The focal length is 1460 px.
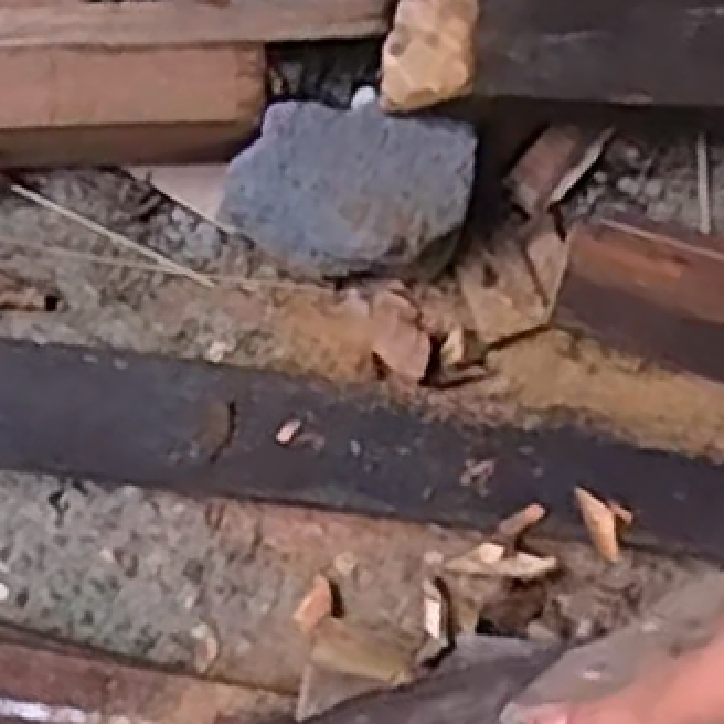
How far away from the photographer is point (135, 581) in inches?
27.63

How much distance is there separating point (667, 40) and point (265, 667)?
0.348m

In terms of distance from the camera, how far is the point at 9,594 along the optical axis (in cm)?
70.0

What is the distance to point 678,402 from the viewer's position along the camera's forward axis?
0.716 metres

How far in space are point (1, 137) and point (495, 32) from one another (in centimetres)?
23.7

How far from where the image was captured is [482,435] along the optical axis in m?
0.666

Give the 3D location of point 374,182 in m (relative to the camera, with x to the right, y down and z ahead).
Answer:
(0.006, -0.083, 0.673)

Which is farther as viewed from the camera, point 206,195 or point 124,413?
point 206,195

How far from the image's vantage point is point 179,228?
0.742 metres

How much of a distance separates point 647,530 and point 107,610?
0.257m

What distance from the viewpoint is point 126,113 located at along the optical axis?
0.668 meters

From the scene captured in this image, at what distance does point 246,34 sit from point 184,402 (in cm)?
18.6

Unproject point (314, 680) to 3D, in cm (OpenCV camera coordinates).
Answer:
(-1.7, 11.1, 51.1)

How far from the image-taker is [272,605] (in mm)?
703

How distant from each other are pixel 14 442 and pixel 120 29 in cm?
20.8

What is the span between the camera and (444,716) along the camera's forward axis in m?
0.462

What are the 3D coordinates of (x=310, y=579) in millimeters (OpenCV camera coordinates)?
(-25, 105, 705)

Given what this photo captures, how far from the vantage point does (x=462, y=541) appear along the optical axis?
698 mm

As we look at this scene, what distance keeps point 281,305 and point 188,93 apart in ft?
0.387
